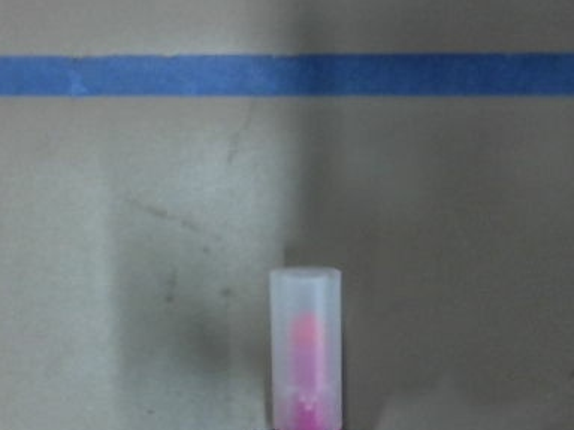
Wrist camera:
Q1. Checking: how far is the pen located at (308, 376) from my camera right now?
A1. Relative to the camera, the pen located at (308, 376) sits at a depth of 15.0 cm.

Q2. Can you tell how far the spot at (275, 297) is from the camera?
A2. The distance from the camera to the spot at (275, 297) is 15.6 cm.

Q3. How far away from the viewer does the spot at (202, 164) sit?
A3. The distance between the camera and the spot at (202, 164) comes out to 17.5 cm.

